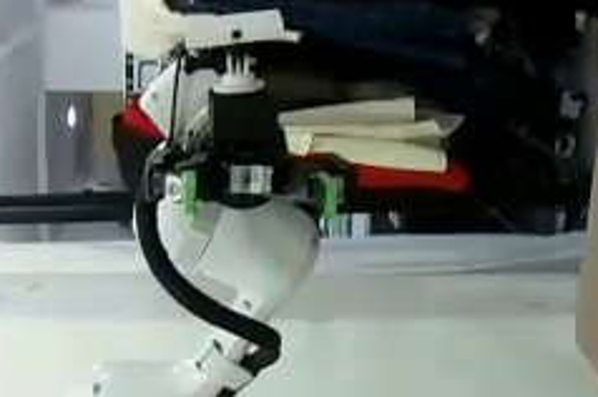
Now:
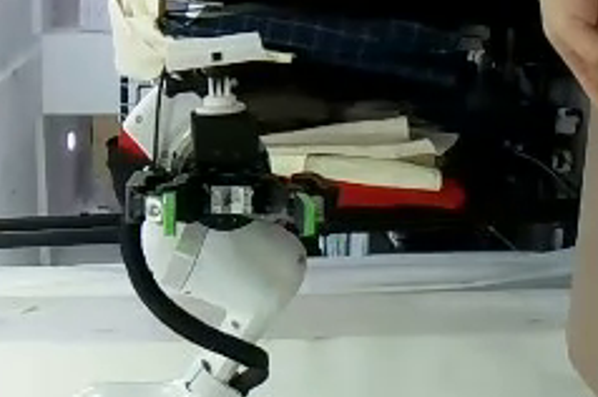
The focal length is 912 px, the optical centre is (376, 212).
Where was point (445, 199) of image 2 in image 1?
[450, 181]
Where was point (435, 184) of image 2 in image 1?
[440, 166]
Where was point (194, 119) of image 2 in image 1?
[212, 97]
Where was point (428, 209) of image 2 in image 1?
[433, 191]
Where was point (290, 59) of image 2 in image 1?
[298, 37]
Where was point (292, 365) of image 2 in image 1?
[299, 345]
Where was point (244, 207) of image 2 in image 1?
[263, 186]
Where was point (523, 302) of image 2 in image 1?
[527, 285]
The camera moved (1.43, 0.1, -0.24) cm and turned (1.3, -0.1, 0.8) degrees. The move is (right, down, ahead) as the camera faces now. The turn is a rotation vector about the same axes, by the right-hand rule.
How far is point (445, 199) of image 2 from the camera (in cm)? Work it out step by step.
Match in image 1: (450, 181)
Lens distortion: small
Without the rotation = (450, 181) rotated by (-1.3, 0.1, -0.8) degrees = (451, 201)
Shift in x = 451 − 445 = 6 px, too small to triangulate
Depth by eye ≈ 221.8 cm
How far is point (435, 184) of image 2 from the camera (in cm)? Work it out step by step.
Match in image 1: (440, 166)
Lens distortion: small
Without the rotation = (440, 166) rotated by (-1.3, 0.1, -0.8) degrees = (441, 186)
Shift in x = 441 − 435 = 6 px, too small to triangulate
Depth by eye ≈ 215.2 cm
